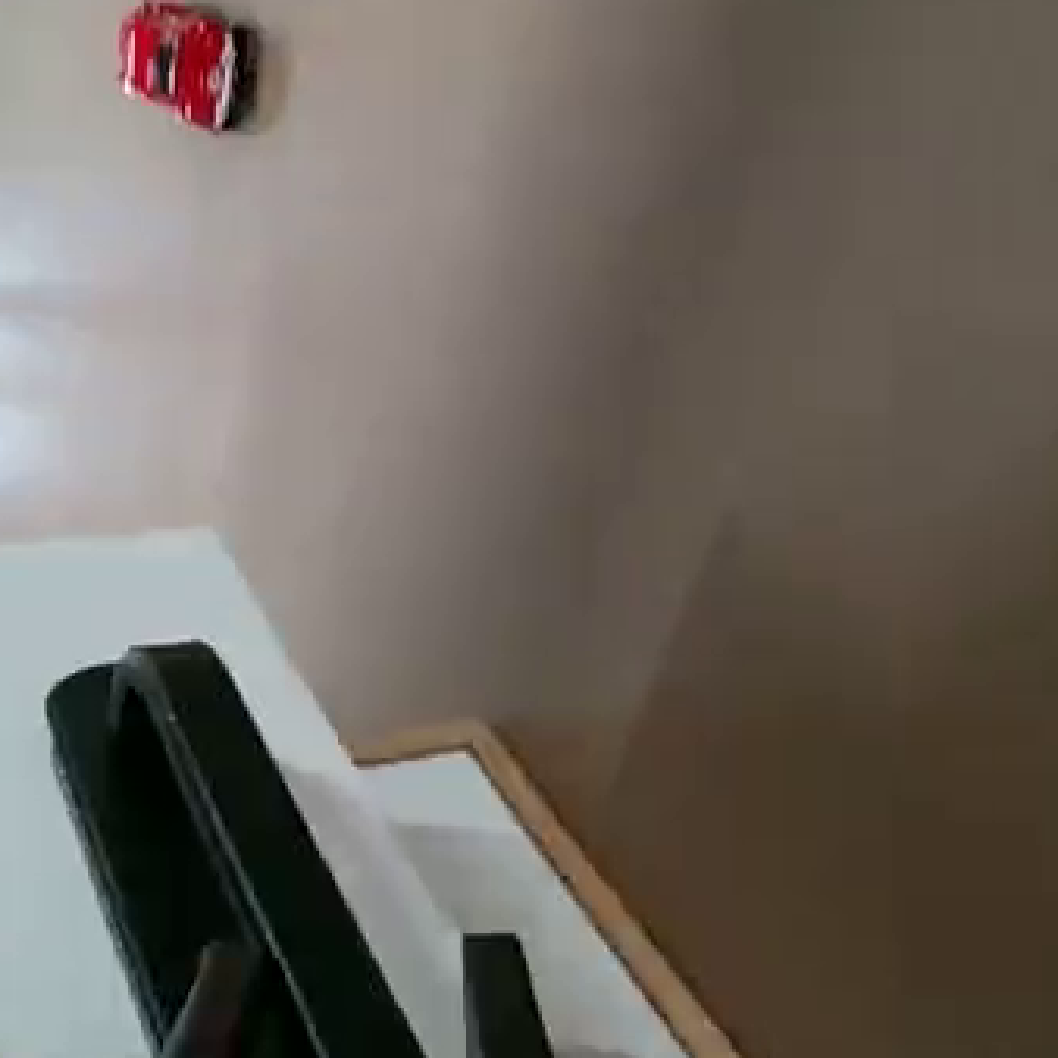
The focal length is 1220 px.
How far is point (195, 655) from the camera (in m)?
0.19
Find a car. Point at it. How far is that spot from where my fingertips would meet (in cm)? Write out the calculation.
Where the fingertips would meet: pixel (379, 987), depth ≈ 15.6 cm
Car: pixel (186, 54), depth ≈ 54.6 cm
Ahead = object depth - fingertip depth = 54.6 - 15.6 = 39.0 cm
Right of the fingertips ≈ -10.9 cm
Down from the fingertips ≈ -28.4 cm
Distance = √(ahead² + right² + down²) = √(39.0² + (-10.9)² + (-28.4)²) = 49.5 cm
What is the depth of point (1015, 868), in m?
0.25
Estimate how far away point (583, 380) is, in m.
0.35
